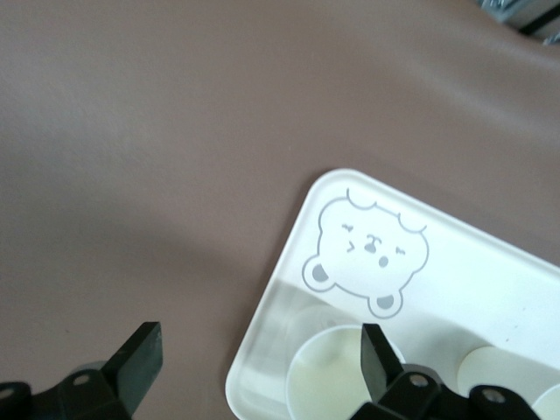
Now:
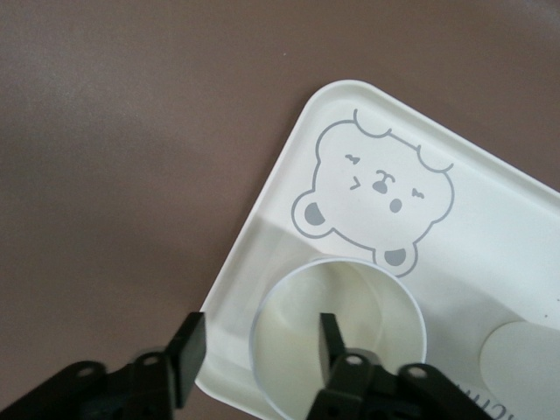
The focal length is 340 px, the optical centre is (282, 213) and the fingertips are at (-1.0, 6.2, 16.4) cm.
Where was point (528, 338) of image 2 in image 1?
[492, 360]
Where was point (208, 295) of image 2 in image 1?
[242, 343]
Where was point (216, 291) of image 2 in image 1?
[247, 340]
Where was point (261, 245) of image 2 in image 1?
[279, 301]
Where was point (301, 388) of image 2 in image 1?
[328, 417]
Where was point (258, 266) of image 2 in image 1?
[278, 317]
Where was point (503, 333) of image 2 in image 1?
[474, 357]
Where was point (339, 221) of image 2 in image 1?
[340, 277]
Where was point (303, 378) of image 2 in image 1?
[328, 408]
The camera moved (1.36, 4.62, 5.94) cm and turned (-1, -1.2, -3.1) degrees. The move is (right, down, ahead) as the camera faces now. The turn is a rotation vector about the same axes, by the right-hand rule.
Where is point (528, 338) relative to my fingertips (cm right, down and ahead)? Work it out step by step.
In image 1: (492, 360)
Lens distortion: small
Without the rotation = (492, 360) rotated by (1, 1.2, 3.1) degrees = (492, 366)
Parallax in x = 492 - 528 = -36 px
Pixels from centre = 492 - 282 = 210 px
Depth = (focal length × move right - pixels from centre × move ahead) / parallax = (340 × 1.36 - 210 × 5.94) / (-36) = (462.4 - 1247.4) / (-36) = -785 / (-36) = 21.8 cm
Right of the camera ≈ 15.9 cm
Down from the camera ≈ 8.1 cm
From the fingertips = (right, down, depth) - fingertips = (15.9, 8.1, 21.8) - (-1.0, 6.2, 16.4) = (16.9, 1.9, 5.4) cm
Would the fingertips close on that exact spot? no
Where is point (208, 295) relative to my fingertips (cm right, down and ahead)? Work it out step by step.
In image 1: (242, 343)
Lens distortion: small
Without the rotation = (242, 343) rotated by (1, 1.2, 3.1) degrees = (243, 334)
Parallax in y = 334 - 295 = 39 px
Pixels from centre = 334 - 213 = 121 px
Depth = (focal length × move down - pixels from centre × move ahead) / parallax = (340 × 4.62 - 121 × 5.94) / 39 = (1570.8 - 718.74) / 39 = 852.06 / 39 = 21.8 cm
Right of the camera = (x - centre x) × depth / focal length = (208 - 282) × 21.8 / 340 = -4.7 cm
Down from the camera = (y - centre y) × depth / focal length = (295 - 213) × 21.8 / 340 = 5.3 cm
From the fingertips = (right, down, depth) - fingertips = (-4.7, 5.3, 21.8) - (-1.0, 6.2, 16.4) = (-3.7, -0.9, 5.4) cm
Would the fingertips close on that exact spot? no
